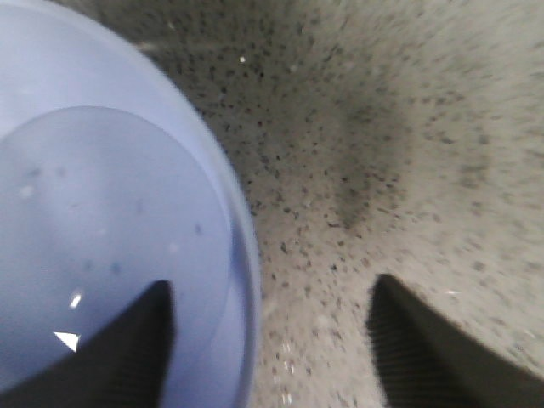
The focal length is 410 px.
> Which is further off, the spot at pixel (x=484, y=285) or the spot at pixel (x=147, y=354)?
spot at pixel (x=484, y=285)
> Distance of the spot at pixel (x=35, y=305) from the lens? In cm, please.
16.0
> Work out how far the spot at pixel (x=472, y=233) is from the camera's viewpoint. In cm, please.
15.3
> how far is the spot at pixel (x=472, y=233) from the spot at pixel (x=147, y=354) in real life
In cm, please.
11.9
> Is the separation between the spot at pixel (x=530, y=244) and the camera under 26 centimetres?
yes
